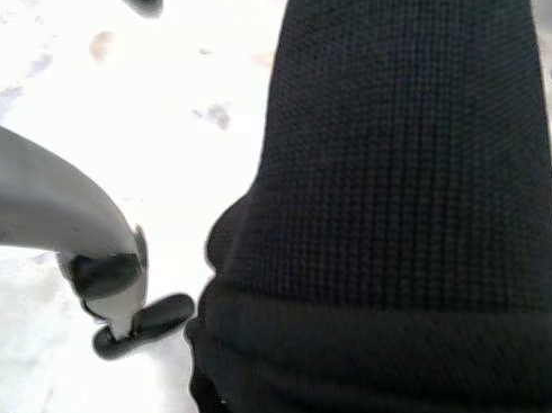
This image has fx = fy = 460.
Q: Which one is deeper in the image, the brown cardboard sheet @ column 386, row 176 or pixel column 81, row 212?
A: Can't see any brown cardboard sheet
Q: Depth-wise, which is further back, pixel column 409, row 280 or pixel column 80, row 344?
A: pixel column 80, row 344
